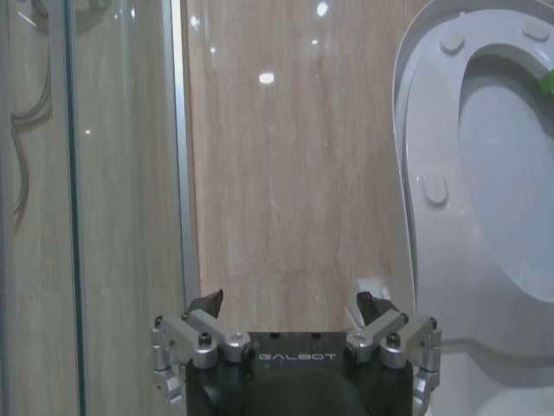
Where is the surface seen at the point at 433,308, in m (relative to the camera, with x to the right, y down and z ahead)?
(0.201, 0.093, 0.356)

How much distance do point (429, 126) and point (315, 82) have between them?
369 millimetres

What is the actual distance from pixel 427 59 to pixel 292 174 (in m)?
0.34

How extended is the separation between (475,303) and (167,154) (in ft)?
1.98

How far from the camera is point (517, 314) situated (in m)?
0.35

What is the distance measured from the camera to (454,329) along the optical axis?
1.154 feet

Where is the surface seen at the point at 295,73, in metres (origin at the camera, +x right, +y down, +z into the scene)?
(0.048, -0.269, 0.723)

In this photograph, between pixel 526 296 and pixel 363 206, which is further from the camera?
pixel 363 206

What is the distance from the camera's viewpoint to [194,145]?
699 millimetres

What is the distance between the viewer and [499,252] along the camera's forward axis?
1.422 ft

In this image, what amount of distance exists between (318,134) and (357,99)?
4.98 inches

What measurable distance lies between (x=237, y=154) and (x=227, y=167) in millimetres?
35

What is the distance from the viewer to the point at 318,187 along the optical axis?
69.7 centimetres

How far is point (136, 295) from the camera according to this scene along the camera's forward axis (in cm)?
50.6

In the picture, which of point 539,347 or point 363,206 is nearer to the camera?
point 539,347

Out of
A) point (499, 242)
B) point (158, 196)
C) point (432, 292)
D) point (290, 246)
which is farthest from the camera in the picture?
point (290, 246)

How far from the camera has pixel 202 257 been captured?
67.7cm

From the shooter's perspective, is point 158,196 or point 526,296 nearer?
point 526,296

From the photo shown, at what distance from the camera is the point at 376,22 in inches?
29.18

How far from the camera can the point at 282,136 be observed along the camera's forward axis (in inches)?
27.81

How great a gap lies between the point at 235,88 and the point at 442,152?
0.50m

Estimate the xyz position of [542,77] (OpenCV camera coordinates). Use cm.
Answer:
(42.5, -16.1, 44.2)

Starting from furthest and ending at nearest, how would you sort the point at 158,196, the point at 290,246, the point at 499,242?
the point at 290,246 → the point at 158,196 → the point at 499,242
